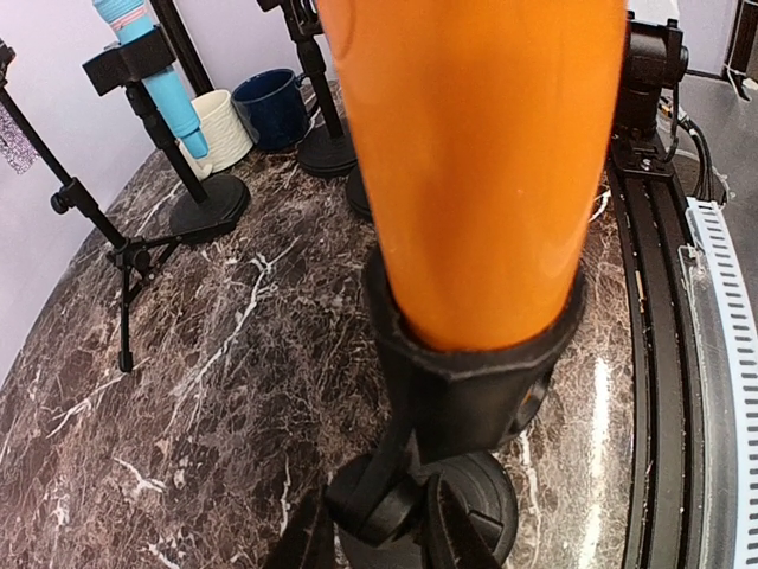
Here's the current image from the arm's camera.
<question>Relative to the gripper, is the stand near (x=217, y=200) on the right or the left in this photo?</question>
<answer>left</answer>
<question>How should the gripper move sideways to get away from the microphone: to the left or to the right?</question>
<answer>right</answer>
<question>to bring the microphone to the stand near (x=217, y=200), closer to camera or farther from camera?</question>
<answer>farther</answer>
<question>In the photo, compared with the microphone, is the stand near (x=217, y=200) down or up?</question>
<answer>down</answer>
